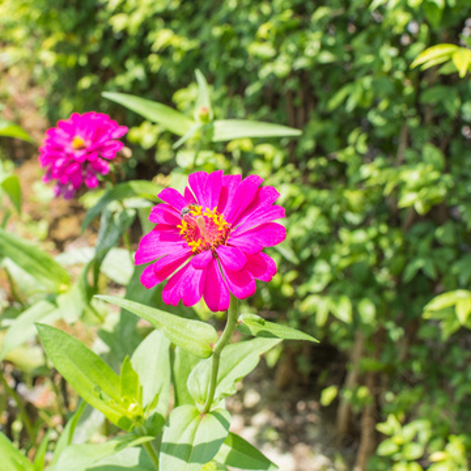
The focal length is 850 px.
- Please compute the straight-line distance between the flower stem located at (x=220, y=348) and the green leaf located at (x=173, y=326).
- Approx. 25 mm.
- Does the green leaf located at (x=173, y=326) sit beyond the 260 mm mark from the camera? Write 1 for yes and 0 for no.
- 1
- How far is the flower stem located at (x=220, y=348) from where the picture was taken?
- Approx. 401 mm.
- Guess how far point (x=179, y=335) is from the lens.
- Approx. 400 mm.
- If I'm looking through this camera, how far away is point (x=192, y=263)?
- Approx. 391 mm.
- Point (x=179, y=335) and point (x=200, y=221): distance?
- Approx. 54 mm.
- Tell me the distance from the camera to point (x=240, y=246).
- Approx. 392 mm.
